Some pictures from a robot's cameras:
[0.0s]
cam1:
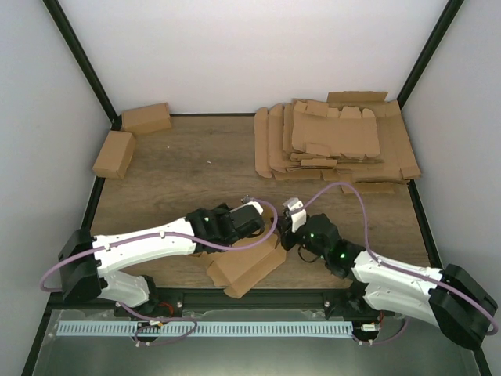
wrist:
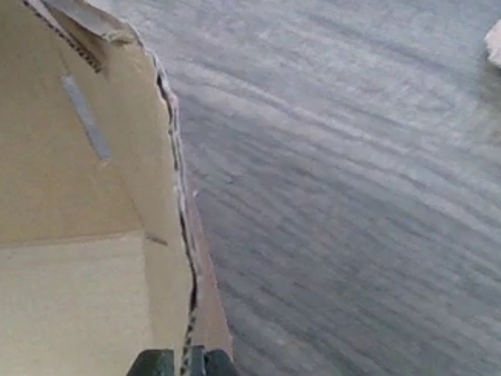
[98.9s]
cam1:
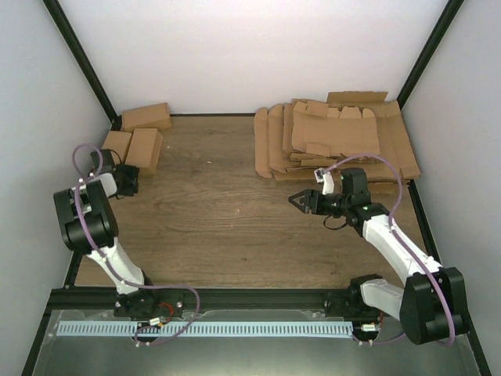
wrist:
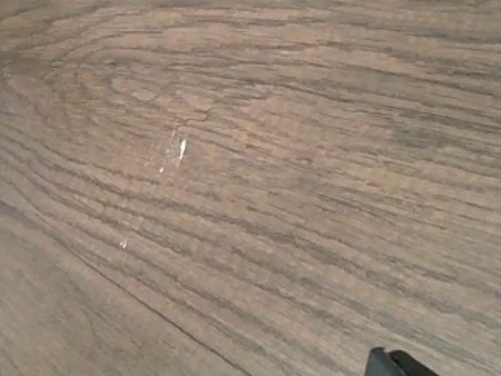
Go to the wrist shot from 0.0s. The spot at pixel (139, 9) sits 38.4 centimetres from the camera.
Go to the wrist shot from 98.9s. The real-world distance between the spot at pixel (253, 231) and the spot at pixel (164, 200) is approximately 6.3 centimetres.
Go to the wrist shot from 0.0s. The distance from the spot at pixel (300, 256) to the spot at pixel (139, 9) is 21.6 centimetres.
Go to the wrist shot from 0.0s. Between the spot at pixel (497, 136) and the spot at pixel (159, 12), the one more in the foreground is the spot at pixel (497, 136).
